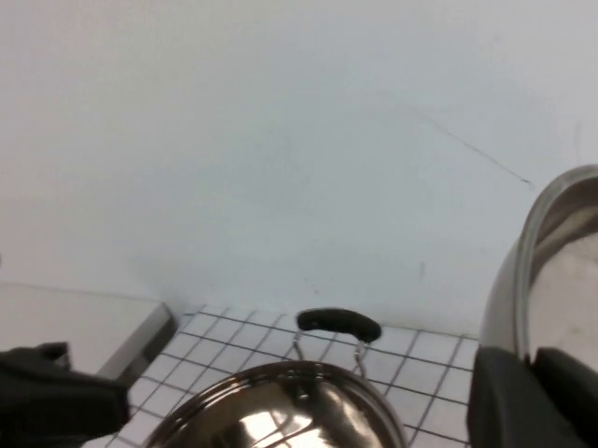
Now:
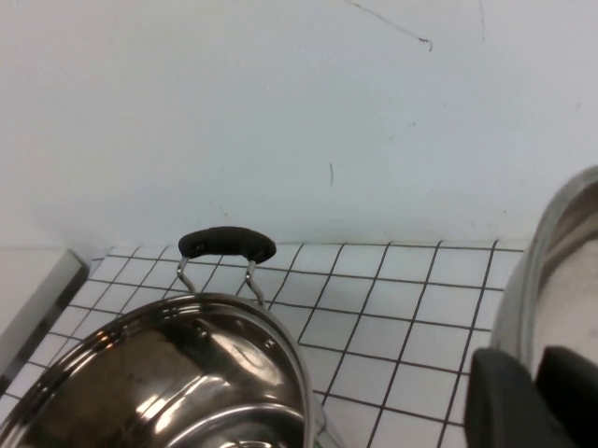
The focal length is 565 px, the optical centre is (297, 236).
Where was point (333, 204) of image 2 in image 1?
[416, 294]
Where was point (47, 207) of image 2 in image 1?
[153, 264]
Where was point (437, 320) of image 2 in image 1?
hidden
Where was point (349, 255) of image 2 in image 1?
[426, 341]
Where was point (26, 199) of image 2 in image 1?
[137, 254]
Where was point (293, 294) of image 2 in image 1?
[371, 370]
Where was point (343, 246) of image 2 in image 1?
[420, 333]
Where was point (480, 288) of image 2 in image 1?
hidden
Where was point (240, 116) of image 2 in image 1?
[348, 211]
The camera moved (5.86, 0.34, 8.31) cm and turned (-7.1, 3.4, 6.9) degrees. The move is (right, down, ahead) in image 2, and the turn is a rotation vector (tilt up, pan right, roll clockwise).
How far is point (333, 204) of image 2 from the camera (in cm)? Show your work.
Same point in image 1: (416, 294)
Lens distortion: small
Corrected for the turn = (416, 294) rotated by (7.1, -3.4, -6.9) degrees = (383, 211)
Disparity in x = 383 - 333 = 50 px
Pixels from centre = 383 - 297 = 86 px
Depth = (focal length * move right - pixels from centre * move ahead) / disparity = (565 * 5.86 - 86 * 8.31) / 50 = (3310.9 - 714.66) / 50 = 2596.24 / 50 = 51.9 cm
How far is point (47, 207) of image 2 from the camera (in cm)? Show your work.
Same point in image 1: (153, 264)
Lens distortion: small
Corrected for the turn = (153, 264) rotated by (7.1, -3.4, -6.9) degrees = (117, 213)
Disparity in x = 117 - 47 = 70 px
Pixels from centre = 117 - 297 = -180 px
Depth = (focal length * move right - pixels from centre * move ahead) / disparity = (565 * 5.86 - (-180) * 8.31) / 70 = (3310.9 - (-1495.8)) / 70 = 4806.7 / 70 = 68.7 cm
